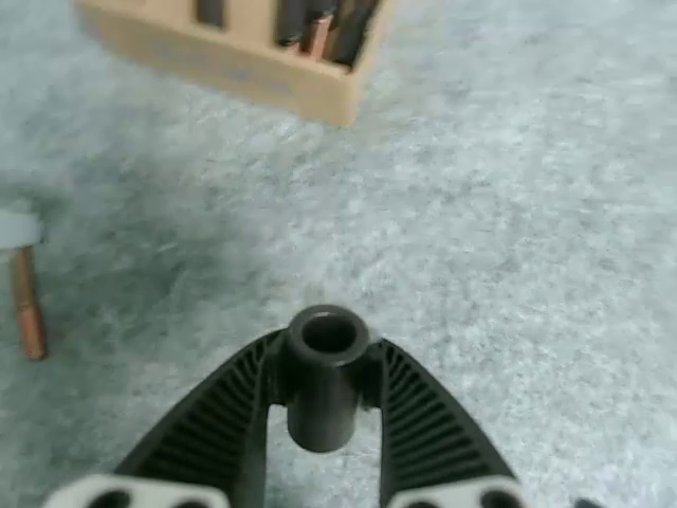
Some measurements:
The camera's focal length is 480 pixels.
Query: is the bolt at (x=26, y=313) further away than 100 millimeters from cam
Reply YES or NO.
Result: YES
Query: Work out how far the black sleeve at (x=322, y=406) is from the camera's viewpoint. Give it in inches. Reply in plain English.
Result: Seen from the camera, the black sleeve at (x=322, y=406) lies at a depth of 4.5 inches.
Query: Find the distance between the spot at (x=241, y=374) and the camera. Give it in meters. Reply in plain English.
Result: From the lens, the spot at (x=241, y=374) is about 0.106 meters away.
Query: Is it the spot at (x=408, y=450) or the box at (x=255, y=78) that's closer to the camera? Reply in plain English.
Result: The spot at (x=408, y=450) and the box at (x=255, y=78) differ in depth, and the closer of them is the spot at (x=408, y=450).
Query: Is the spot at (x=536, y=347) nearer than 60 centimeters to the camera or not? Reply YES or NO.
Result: YES
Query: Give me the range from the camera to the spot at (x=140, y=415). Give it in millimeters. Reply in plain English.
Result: The distance between the lens and the spot at (x=140, y=415) is 236 millimeters.
